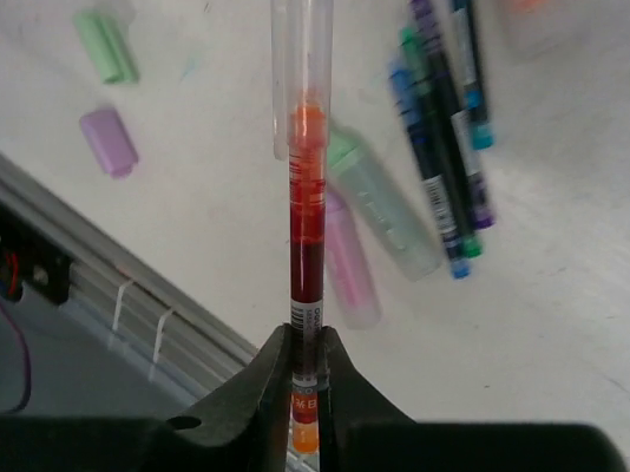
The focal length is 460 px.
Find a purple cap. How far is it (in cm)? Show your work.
Position in the image: (103, 126)
Endpoints: (93, 151), (127, 134)
Apparent size = sqrt((127 - 93)**2 + (151 - 134)**2) = 38 px
Physical size ~ 2.5 cm
Distance from the camera = focal length * physical size / apparent size = 460 * 2.5 / 38 = 30.3 cm
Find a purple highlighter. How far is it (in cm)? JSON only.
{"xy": [352, 280], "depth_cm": 27.8}
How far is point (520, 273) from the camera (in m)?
0.244
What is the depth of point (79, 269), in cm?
43.1
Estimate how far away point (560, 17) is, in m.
0.186
